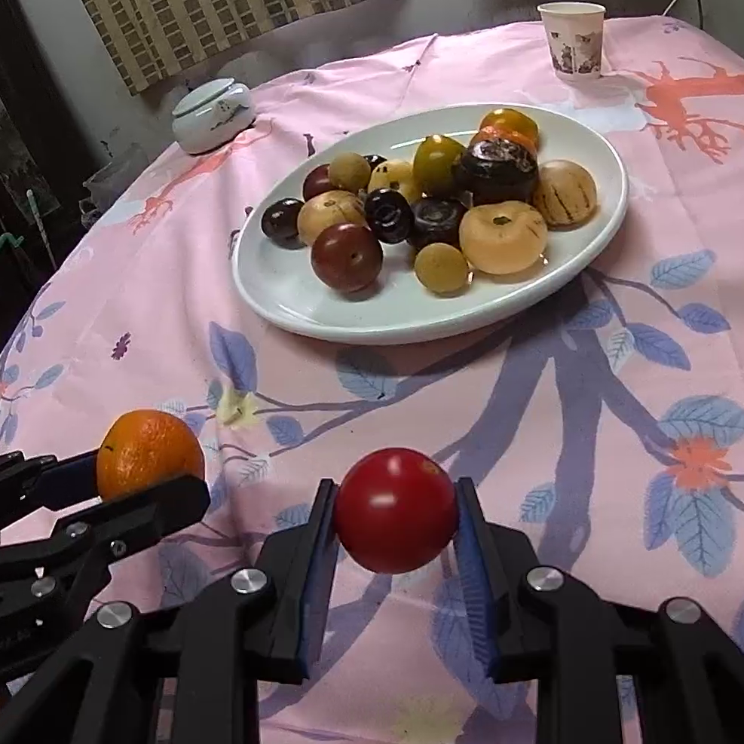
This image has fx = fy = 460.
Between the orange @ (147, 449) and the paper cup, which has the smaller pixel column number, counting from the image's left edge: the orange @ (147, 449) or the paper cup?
the orange
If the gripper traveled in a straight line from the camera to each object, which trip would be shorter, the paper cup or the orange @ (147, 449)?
the orange
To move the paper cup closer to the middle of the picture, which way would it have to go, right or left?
left
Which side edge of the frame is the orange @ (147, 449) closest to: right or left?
left
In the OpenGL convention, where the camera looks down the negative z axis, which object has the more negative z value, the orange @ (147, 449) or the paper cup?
the paper cup
